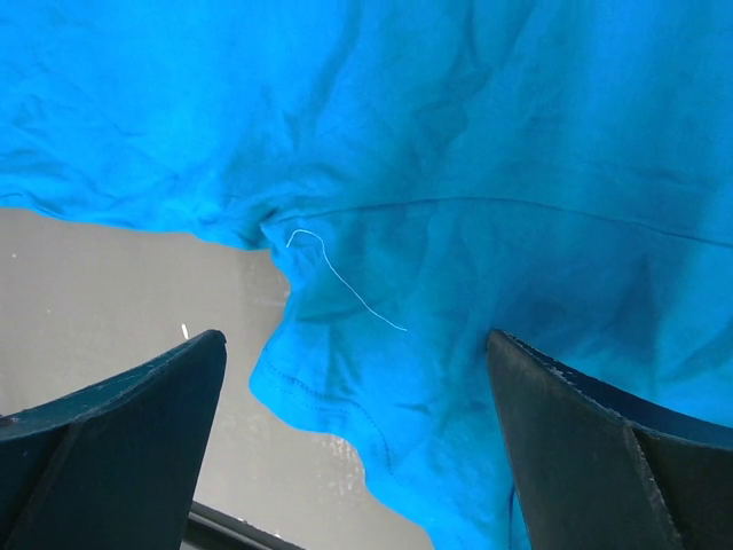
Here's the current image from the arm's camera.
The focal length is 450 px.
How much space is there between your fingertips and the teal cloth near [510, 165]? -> 7.3 centimetres
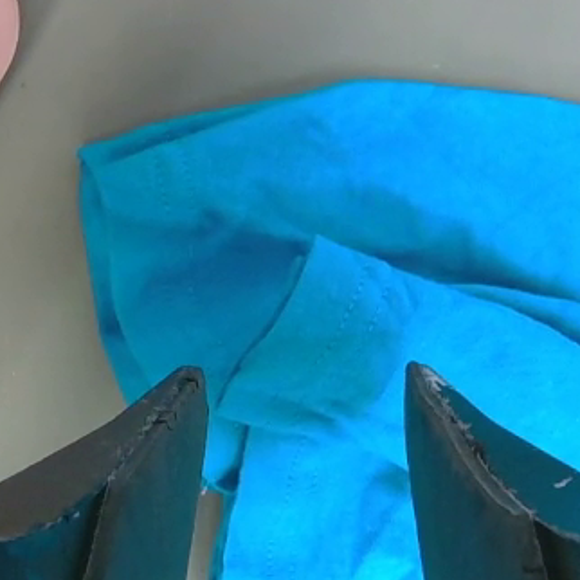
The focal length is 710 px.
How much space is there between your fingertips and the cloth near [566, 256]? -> 10.1 centimetres
